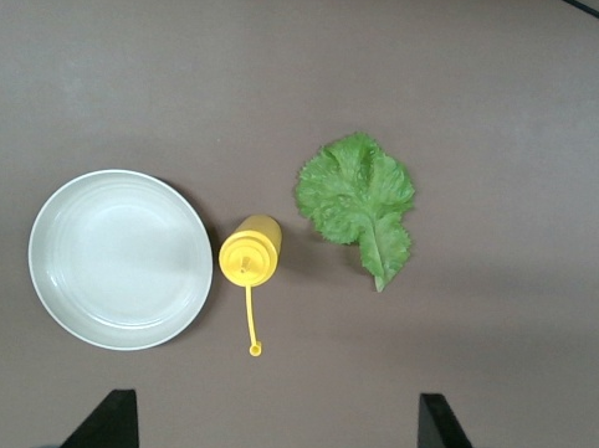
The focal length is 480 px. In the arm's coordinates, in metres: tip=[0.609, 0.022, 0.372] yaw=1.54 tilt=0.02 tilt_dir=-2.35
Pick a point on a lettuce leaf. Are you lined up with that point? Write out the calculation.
Lettuce leaf: pixel (356, 190)
Spot straight below the gripper: (304, 247)
Offset right in the image ≈ 0.055 m
Offset up in the image ≈ 0.063 m
Image right, in the arm's axes = (cos(yaw), sin(yaw)) = (cos(1.54), sin(1.54)) = (0.031, 1.000)
Image up, in the arm's axes = (-sin(yaw), cos(yaw)) = (-1.000, 0.031)
Move = offset right · image right + offset up · image up = 0.055 · (0.031, 1.000) + 0.063 · (-1.000, 0.031) = (-0.061, 0.057) m
Goal = tip + move = (0.609, 0.022) + (-0.061, 0.057) = (0.548, 0.079) m
Distance to move = √((-0.061)² + 0.057²) = 0.083 m
Lined up (within 0.02 m)? 0.083 ≥ 0.02, so no
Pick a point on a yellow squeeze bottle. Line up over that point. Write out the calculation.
Yellow squeeze bottle: pixel (251, 251)
Spot straight below the gripper: (304, 247)
Offset right in the image ≈ -0.039 m
Offset up in the image ≈ 0.020 m
Image right, in the arm's axes = (cos(yaw), sin(yaw)) = (cos(1.54), sin(1.54)) = (0.031, 1.000)
Image up, in the arm's axes = (-sin(yaw), cos(yaw)) = (-1.000, 0.031)
Move = offset right · image right + offset up · image up = -0.039 · (0.031, 1.000) + 0.020 · (-1.000, 0.031) = (-0.021, -0.038) m
Goal = tip + move = (0.609, 0.022) + (-0.021, -0.038) = (0.588, -0.016) m
Distance to move = √((-0.021)² + (-0.038)²) = 0.043 m
Already lined up (within 0.02 m)? 0.043 ≥ 0.02, so no
